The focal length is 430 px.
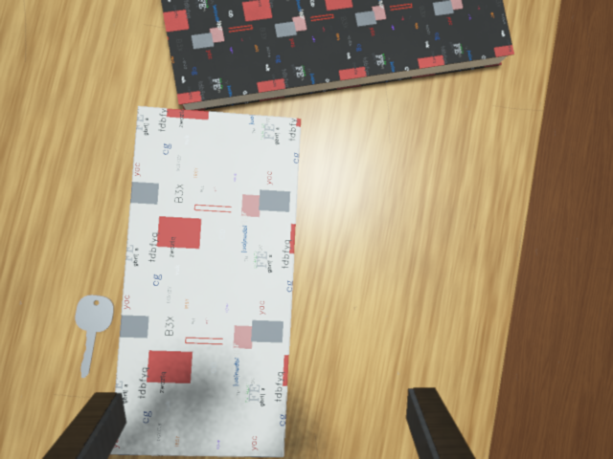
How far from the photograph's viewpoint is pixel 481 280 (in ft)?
1.057

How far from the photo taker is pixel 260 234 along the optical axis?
0.264m

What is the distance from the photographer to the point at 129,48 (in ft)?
1.025

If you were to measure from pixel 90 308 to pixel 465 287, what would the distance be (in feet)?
0.891

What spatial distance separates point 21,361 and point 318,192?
23.8 centimetres

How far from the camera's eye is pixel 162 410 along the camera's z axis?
253mm

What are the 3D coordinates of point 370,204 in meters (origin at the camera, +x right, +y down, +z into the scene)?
(0.048, -0.019, 0.319)

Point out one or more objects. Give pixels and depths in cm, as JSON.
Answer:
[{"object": "key", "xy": [93, 323], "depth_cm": 29.5}, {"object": "box", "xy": [208, 284], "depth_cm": 26.0}]

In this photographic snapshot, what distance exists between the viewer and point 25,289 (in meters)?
0.296

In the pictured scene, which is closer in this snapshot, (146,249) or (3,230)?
(146,249)

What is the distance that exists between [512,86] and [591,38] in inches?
40.05

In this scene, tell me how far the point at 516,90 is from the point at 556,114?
885 millimetres

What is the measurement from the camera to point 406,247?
319mm

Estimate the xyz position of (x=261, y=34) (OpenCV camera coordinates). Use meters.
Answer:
(-0.032, -0.138, 0.302)

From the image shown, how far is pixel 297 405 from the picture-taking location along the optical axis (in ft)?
1.001

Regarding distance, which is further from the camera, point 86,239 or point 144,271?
point 86,239

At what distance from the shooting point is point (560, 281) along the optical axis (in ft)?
3.413
